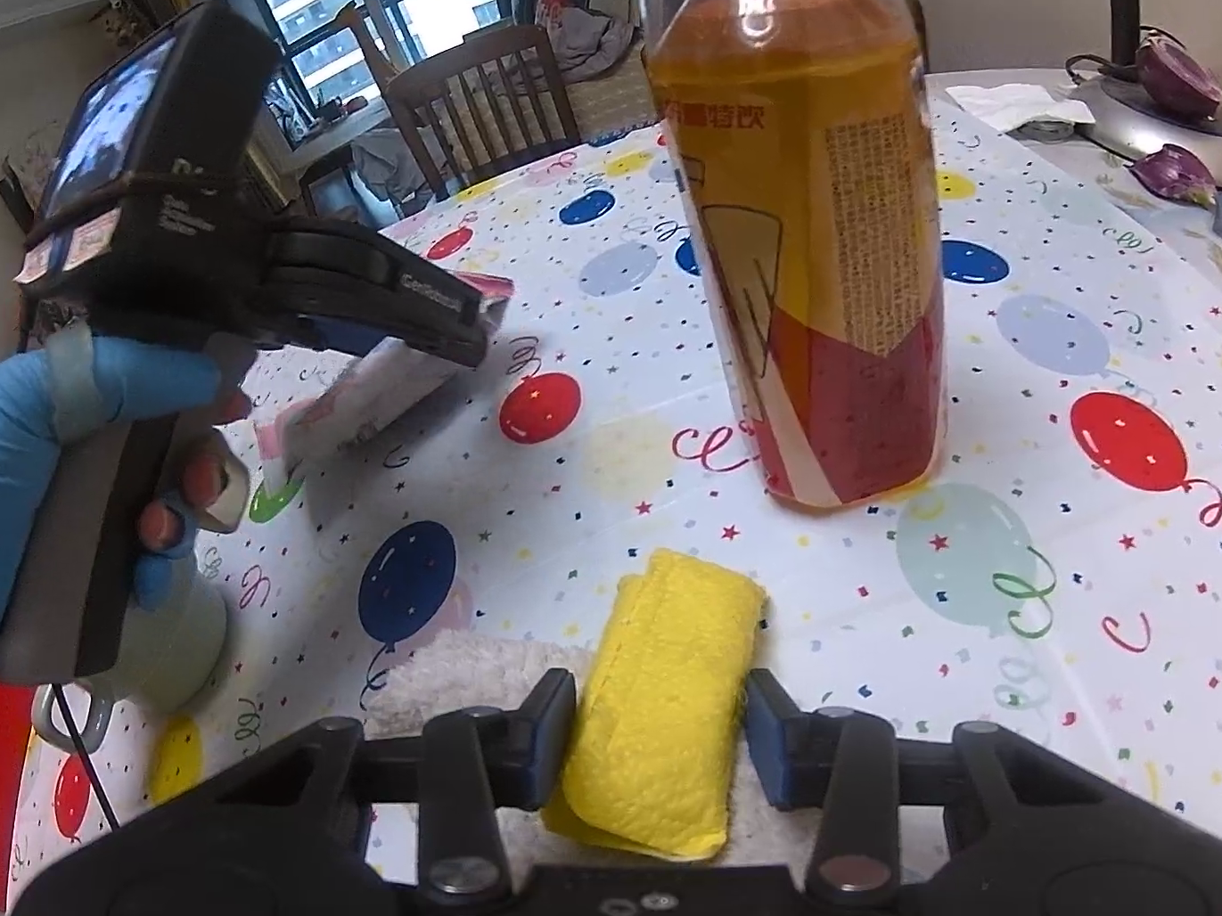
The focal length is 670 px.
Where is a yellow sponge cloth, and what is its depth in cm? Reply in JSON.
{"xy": [648, 767], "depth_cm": 12.5}
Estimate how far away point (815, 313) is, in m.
0.14
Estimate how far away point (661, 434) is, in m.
0.24
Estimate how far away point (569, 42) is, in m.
1.35
